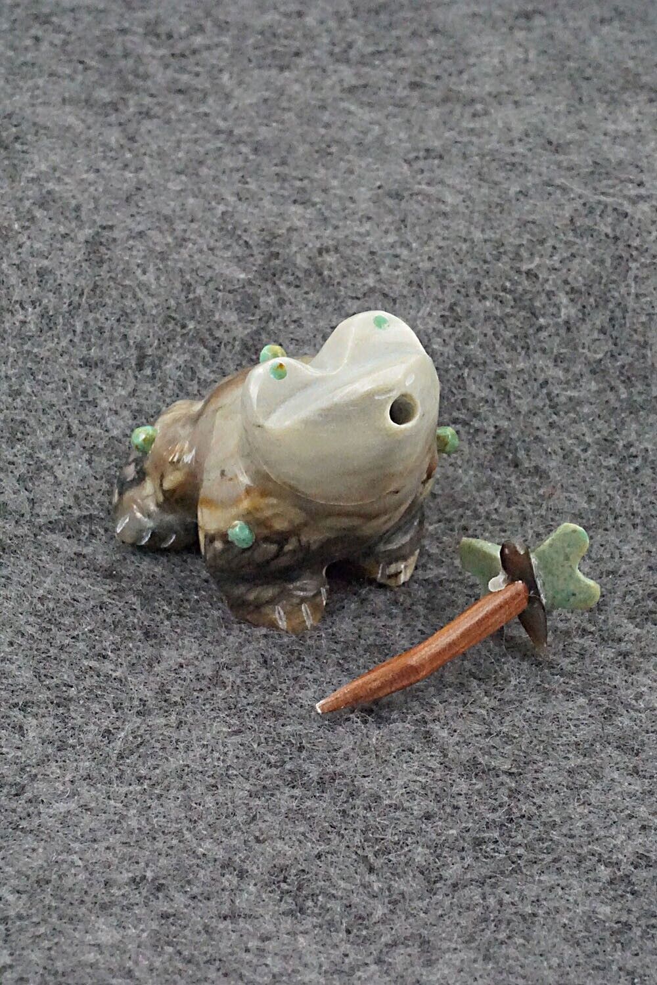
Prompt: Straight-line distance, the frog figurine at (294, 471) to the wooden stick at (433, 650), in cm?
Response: Approx. 3.0 centimeters

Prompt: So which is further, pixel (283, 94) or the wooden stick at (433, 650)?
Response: Pixel (283, 94)

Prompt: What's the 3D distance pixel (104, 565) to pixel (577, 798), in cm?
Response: Approx. 7.7 centimeters

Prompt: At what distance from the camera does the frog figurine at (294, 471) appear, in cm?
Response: Approx. 23.9 centimeters

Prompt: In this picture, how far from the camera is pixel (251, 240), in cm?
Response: Approx. 29.9 centimeters

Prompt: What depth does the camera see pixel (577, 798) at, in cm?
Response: Approx. 23.9 centimeters

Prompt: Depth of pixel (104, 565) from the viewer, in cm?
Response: Approx. 26.8 centimeters

